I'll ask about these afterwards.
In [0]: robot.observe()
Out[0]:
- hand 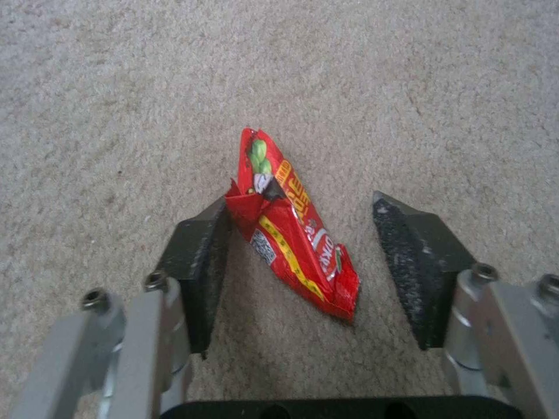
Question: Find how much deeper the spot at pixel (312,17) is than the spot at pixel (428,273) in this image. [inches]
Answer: 3.8 inches

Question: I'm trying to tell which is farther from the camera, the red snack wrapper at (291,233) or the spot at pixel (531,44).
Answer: The spot at pixel (531,44)

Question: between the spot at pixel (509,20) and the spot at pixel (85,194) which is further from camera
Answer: The spot at pixel (509,20)

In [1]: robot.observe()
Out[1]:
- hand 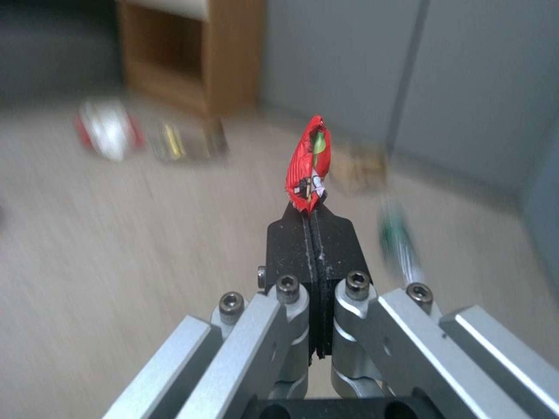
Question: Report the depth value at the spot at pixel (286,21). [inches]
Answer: 36.7 inches

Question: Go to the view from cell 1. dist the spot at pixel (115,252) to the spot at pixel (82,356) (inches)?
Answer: 5.7 inches

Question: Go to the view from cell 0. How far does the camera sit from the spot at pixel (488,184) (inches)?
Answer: 6.0 inches

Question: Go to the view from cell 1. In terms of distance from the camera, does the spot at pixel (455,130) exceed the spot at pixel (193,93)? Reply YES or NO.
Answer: NO

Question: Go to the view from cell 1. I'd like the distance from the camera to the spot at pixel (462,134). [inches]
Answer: 31.3 inches

